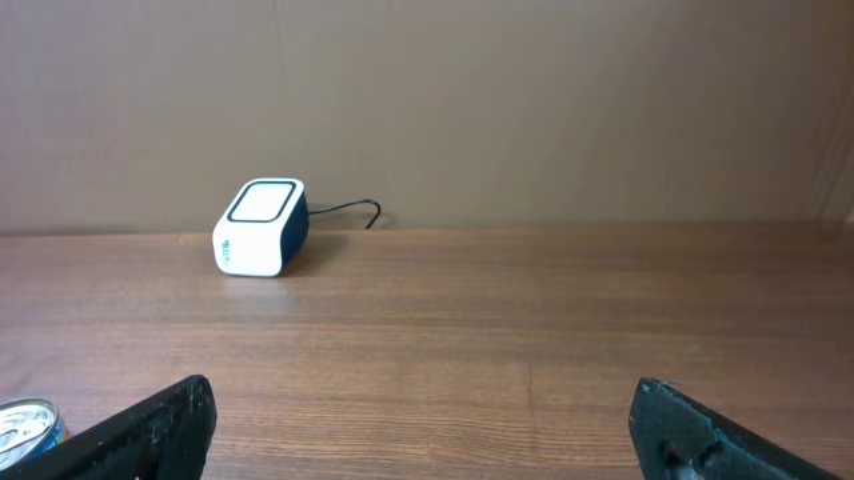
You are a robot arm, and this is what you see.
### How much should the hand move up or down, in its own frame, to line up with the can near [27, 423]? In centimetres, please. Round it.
17 cm down.

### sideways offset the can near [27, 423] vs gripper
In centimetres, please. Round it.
27 cm left.

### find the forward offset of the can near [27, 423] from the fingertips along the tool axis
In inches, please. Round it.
Approx. 6 in.

